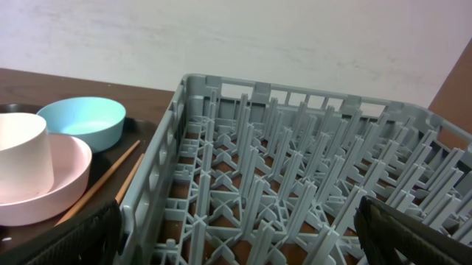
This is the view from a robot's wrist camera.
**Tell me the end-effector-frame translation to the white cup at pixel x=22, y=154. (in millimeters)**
Left by 201 millimeters / down by 42 millimeters / forward by 121 millimeters

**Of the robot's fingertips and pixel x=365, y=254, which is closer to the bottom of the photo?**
Pixel x=365, y=254

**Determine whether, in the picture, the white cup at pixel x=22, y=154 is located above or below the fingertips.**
Above

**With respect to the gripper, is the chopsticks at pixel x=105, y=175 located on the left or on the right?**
Left

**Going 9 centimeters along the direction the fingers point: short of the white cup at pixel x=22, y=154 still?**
Yes

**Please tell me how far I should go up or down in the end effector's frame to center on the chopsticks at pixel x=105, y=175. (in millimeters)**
Down by 117 millimeters

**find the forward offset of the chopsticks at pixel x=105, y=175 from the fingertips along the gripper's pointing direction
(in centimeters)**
19.5 centimeters

